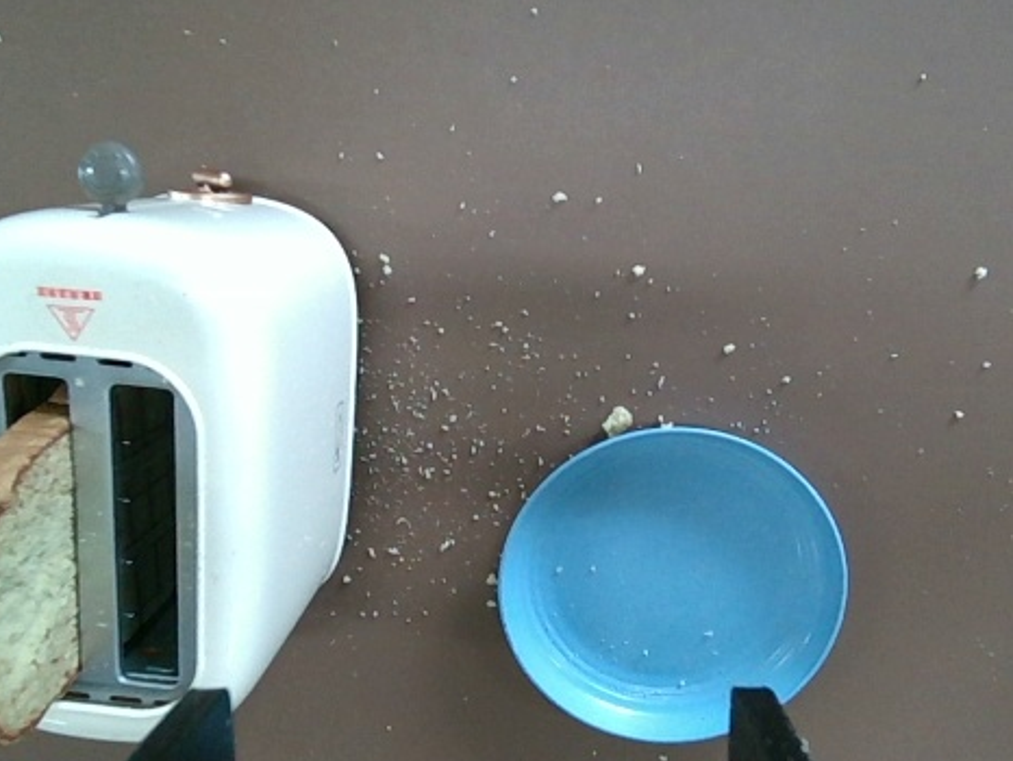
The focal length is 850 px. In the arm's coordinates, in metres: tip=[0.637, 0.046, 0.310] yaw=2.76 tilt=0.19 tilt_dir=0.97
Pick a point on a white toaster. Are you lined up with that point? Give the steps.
White toaster: at (251, 403)
Going straight down, the gripper lands at: (542, 346)
Error right in the image: about -0.106 m
Error up in the image: about 0.012 m (measured parallel to the ground, though from here the point appears below the landing spot)
Image right, in the arm's axes = (cos(yaw), sin(yaw)) = (cos(2.76), sin(2.76)) = (-0.928, 0.372)
Image up, in the arm's axes = (-sin(yaw), cos(yaw)) = (-0.372, -0.928)
Move = error right * image right + error up * image up = -0.106 * (-0.928, 0.372) + 0.012 * (-0.372, -0.928) = (0.094, -0.051) m
New position = tip + move = (0.637, 0.046) + (0.094, -0.051) = (0.731, -0.005) m
Length of the move = sqrt(0.094^2 + (-0.051)^2) = 0.107 m
Lined up (within 0.02 m)? 0.107 >= 0.02, so no
